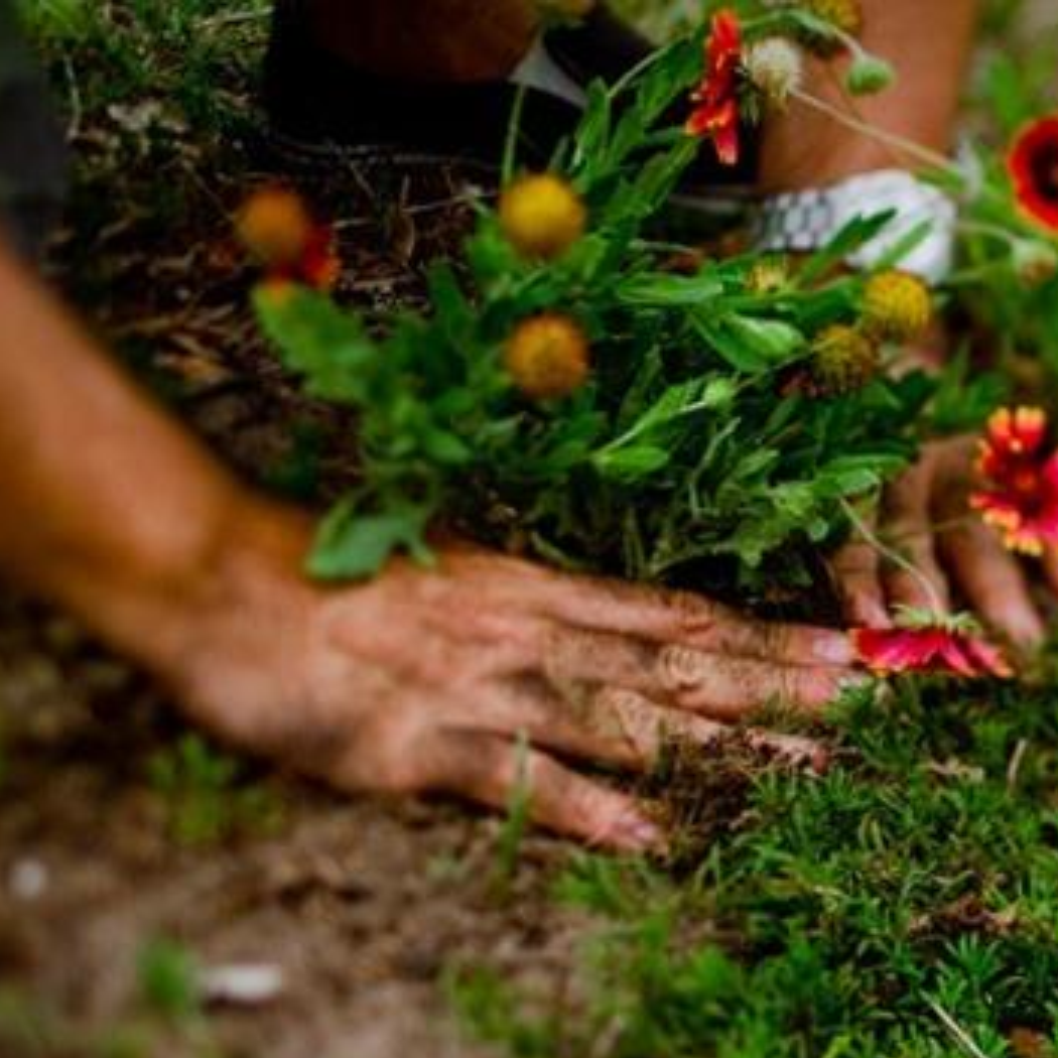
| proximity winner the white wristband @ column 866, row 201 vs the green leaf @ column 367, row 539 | the green leaf |
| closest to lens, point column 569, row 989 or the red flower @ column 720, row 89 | point column 569, row 989 |
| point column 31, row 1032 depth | 66 centimetres |
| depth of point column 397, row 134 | 93 centimetres |
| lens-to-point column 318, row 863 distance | 73 centimetres |
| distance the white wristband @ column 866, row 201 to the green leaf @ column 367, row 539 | 33 centimetres |
